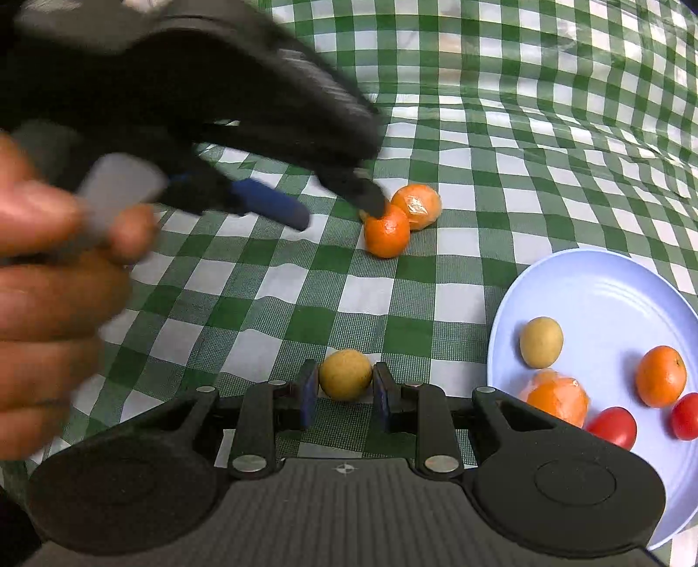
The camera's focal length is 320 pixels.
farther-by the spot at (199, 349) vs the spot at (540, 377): 0.060 meters
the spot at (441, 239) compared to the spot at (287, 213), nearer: the spot at (287, 213)
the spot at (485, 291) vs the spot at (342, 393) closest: the spot at (342, 393)
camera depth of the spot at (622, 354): 0.155 meters
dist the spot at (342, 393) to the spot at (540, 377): 0.096 meters
